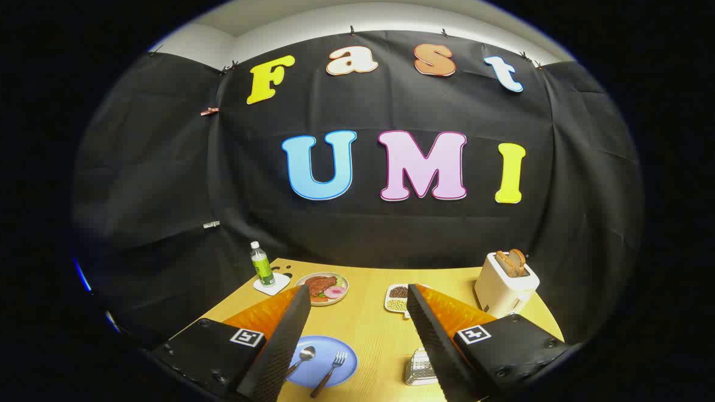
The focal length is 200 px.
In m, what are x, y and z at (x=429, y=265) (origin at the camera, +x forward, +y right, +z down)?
(0.839, 0.339, 0.344)

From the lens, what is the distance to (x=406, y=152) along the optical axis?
75.5cm

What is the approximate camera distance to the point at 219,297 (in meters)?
0.80

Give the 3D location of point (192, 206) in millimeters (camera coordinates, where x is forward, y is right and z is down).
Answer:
(754, -847, 15)

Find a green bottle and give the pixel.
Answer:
[262,265]

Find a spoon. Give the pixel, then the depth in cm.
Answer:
[303,356], 32.1 cm

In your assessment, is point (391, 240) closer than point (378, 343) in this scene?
No

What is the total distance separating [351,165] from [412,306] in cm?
72.2

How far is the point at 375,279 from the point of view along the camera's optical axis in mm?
730

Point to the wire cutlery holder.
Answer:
(420,367)

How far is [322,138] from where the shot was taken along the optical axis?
785mm

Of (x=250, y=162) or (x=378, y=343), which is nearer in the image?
(x=378, y=343)

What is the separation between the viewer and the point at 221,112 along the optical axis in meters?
0.82

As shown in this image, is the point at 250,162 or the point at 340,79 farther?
the point at 250,162

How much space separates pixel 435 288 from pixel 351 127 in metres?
0.78

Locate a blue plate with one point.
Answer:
(338, 374)

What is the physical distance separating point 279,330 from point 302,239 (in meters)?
0.86

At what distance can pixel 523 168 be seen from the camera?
2.244 feet

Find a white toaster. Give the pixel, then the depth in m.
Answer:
(505, 283), 0.362 m

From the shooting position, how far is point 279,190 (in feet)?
2.82

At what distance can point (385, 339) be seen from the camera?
393 mm

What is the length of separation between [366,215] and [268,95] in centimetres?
81.7
